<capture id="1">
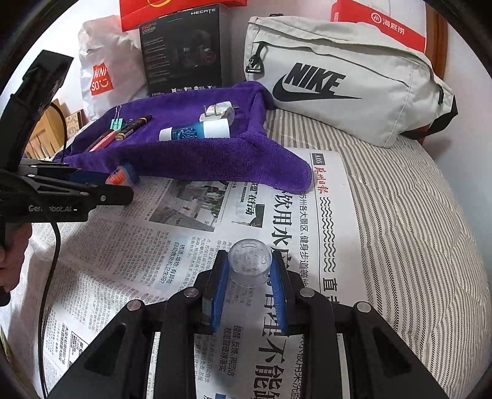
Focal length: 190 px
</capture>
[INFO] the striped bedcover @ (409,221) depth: 14.5 cm.
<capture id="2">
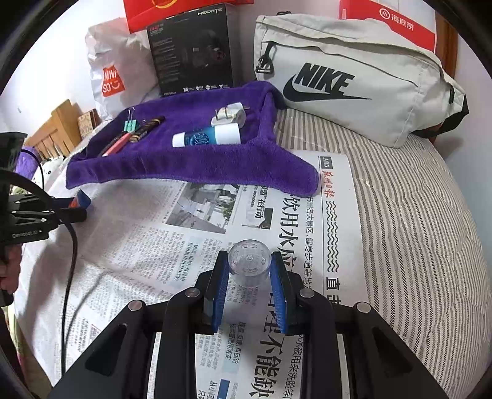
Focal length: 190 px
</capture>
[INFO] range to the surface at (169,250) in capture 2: 14.6 cm.
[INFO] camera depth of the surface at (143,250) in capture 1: 12.7 cm.
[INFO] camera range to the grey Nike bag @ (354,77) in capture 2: 18.8 cm.
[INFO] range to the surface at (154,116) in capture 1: 29.4 cm.
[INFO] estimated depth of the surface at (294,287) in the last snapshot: 7.8 cm.
